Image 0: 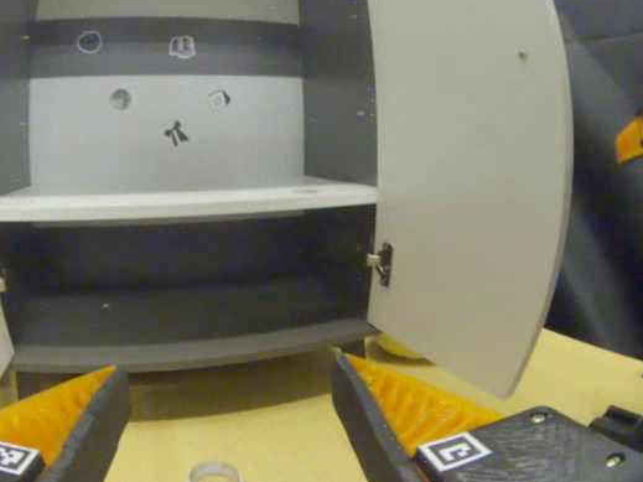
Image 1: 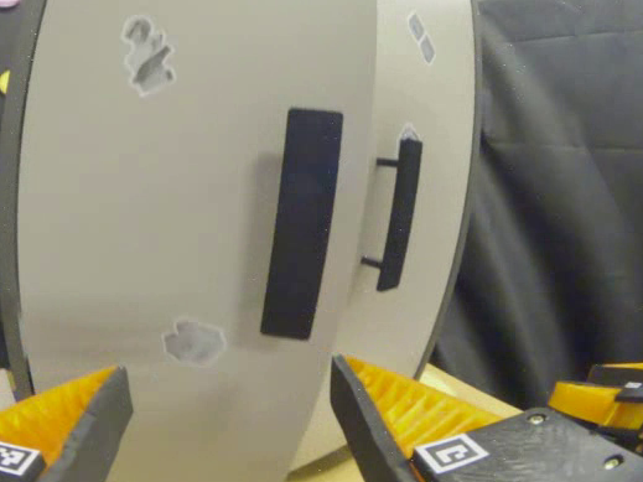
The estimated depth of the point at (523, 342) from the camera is 1019 millimeters.
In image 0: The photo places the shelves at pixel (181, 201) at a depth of 427 millimeters.
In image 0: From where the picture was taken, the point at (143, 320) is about 523 millimeters away.
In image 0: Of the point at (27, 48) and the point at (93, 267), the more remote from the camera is the point at (93, 267).
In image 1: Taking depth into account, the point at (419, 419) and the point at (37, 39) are 344 millimeters apart.
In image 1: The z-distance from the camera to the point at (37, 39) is 201 millimeters.
